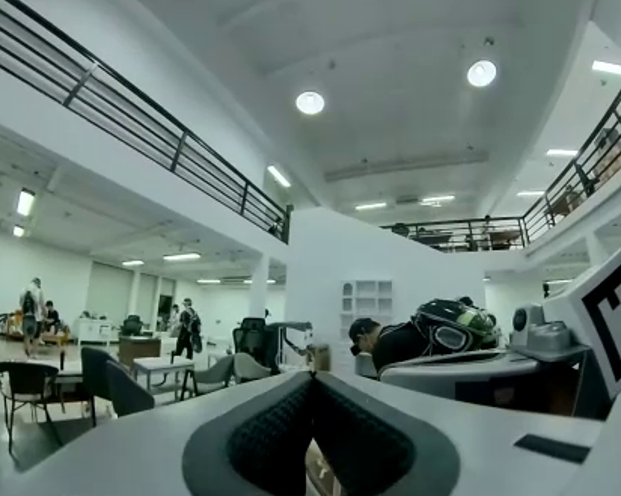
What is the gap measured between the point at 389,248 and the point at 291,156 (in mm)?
3699

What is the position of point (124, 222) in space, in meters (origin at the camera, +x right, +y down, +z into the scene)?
(-3.433, -0.497, 3.522)

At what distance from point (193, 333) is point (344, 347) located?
3.268 m

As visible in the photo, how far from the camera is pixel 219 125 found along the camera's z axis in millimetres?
4013

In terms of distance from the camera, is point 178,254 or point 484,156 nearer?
point 178,254

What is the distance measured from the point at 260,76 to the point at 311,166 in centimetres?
321.7

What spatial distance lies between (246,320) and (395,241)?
331.8 cm

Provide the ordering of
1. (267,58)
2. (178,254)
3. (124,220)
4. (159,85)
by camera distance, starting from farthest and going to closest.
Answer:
(178,254) > (267,58) > (124,220) > (159,85)

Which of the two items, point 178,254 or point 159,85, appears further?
point 178,254

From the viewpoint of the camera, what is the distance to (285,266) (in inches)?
217.54

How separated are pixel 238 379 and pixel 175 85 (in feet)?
14.376

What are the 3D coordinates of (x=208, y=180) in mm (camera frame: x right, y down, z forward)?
(-1797, -1210, 3769)

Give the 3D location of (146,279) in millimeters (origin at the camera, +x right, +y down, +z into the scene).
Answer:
(-5201, 977, 6304)

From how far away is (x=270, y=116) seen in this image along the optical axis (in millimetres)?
5233

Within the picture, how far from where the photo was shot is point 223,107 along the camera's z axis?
4.140m

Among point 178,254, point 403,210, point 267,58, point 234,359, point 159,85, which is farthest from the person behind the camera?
point 403,210

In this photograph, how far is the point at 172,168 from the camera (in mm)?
2981

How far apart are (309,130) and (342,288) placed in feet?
14.695

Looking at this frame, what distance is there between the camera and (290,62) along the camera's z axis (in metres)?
4.233

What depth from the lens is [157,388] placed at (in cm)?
244.6

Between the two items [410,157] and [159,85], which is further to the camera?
[410,157]

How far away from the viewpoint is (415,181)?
25.392 feet

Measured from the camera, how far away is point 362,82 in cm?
457.0
